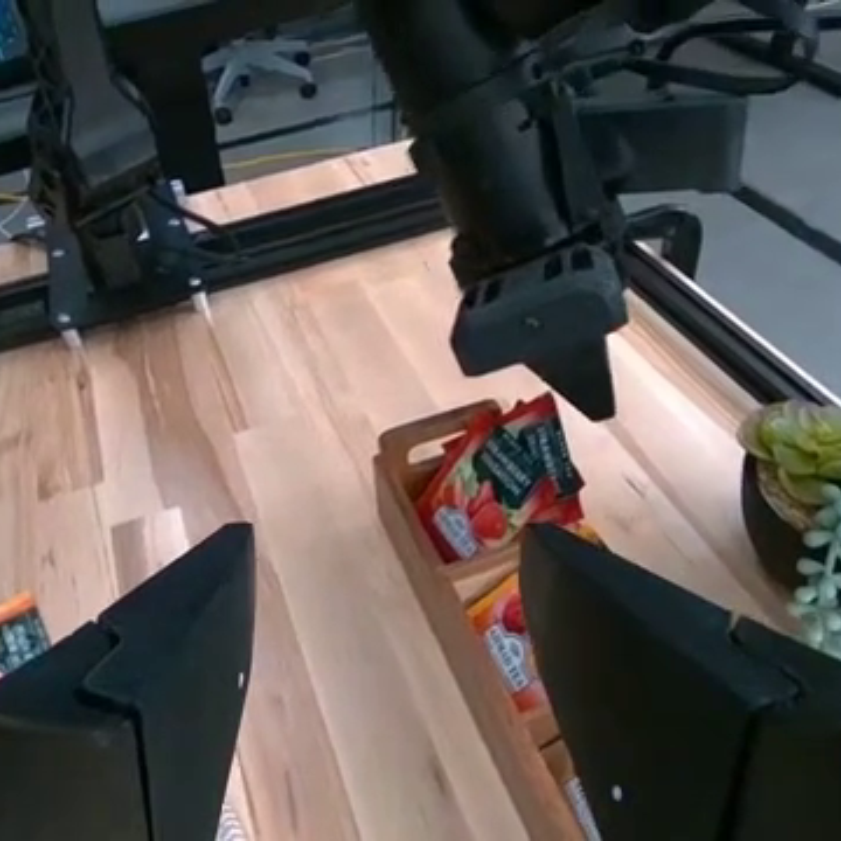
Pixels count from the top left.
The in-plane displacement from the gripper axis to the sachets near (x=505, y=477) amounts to 7.3cm right and 9.8cm down.
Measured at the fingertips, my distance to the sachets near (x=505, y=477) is 26.5cm.
